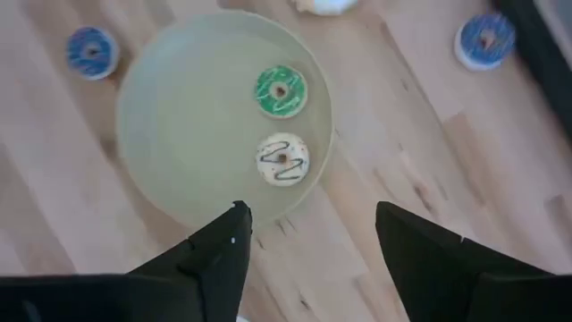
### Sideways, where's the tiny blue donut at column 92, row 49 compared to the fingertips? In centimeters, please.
19.3 left

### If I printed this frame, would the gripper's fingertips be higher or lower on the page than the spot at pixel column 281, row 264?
higher

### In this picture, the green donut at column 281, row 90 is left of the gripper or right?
left

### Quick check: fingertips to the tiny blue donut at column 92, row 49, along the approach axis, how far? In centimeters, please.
19.5

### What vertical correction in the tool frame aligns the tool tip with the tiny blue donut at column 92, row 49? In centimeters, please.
6.1 up

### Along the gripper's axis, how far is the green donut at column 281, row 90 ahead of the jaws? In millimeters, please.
171

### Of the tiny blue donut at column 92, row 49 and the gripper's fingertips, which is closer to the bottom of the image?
the gripper's fingertips

